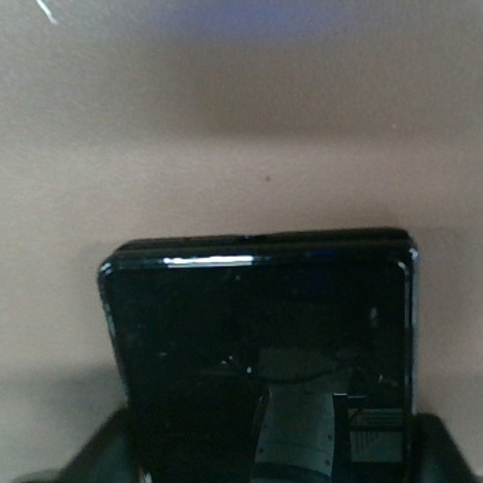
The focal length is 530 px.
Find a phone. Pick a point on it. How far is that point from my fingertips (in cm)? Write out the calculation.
Where the fingertips would meet: at (282, 430), depth ≈ 16.4 cm
Phone: at (264, 347), depth ≈ 12.3 cm
Ahead = object depth − fingertip depth = 12.3 − 16.4 = -4.1 cm
Right of the fingertips ≈ -0.2 cm
Down from the fingertips ≈ -3.4 cm
Distance = √(ahead² + right² + down²) = √((-4.1)² + (-0.2)² + (-3.4)²) = 5.3 cm
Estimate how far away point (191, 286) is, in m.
0.118
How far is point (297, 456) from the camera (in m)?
0.131
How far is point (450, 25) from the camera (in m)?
0.102
